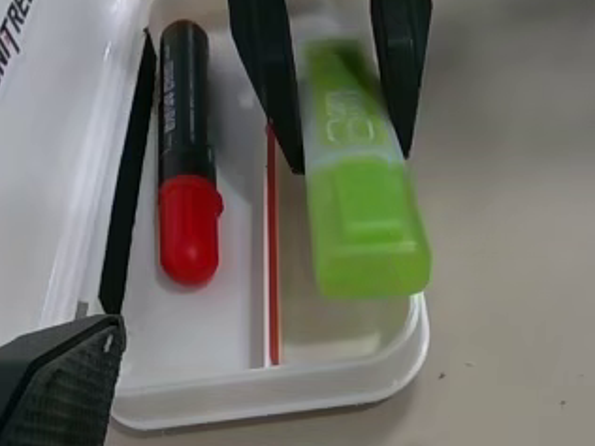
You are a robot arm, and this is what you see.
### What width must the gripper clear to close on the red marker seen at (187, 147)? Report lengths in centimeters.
1.6 centimeters

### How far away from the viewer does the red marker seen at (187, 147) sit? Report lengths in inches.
9.0 inches

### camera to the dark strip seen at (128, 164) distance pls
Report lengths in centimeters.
23.7 centimeters

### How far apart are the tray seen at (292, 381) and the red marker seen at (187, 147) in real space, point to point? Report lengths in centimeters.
9.2 centimeters

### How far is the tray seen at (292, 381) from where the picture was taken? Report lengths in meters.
0.173 meters

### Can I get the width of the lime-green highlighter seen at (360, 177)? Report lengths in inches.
1.0 inches

